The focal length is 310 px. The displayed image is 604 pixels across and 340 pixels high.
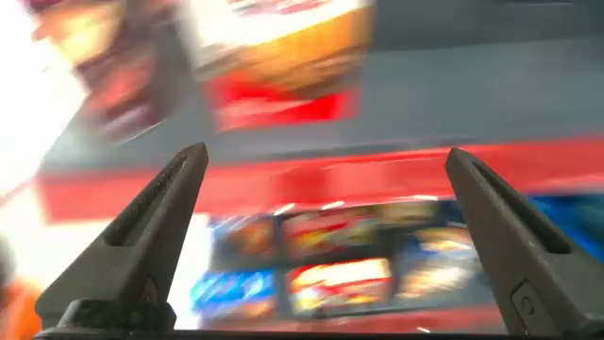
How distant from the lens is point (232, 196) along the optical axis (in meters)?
0.233

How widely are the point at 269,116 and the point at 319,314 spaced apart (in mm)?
389

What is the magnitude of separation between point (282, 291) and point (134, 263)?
45.0 cm

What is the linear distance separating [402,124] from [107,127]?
23.3cm

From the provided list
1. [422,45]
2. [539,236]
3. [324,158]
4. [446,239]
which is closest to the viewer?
[539,236]

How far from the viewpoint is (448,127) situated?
0.240 m

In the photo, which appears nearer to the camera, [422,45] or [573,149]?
[573,149]

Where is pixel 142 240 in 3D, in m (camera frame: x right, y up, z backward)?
(-0.041, -0.017, -0.079)

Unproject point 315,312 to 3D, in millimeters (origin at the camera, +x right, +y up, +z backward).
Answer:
(24, -227, -508)

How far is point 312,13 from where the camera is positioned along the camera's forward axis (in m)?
0.187

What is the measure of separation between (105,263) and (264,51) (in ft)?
0.550

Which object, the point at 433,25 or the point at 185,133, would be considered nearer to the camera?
the point at 185,133

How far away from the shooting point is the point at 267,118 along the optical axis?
0.797 feet

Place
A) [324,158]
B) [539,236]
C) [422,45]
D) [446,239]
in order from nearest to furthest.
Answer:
[539,236] < [324,158] < [422,45] < [446,239]

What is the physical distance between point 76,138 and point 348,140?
0.222 m

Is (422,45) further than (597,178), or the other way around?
(422,45)

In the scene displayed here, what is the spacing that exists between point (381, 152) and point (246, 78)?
4.40 inches

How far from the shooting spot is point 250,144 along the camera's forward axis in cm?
23.7

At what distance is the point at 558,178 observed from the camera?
0.241m

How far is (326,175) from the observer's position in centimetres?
22.9

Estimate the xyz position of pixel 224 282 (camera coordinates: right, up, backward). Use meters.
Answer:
(-0.122, -0.171, -0.486)

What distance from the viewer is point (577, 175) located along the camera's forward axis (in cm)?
24.1

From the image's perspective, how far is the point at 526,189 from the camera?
24.5 cm
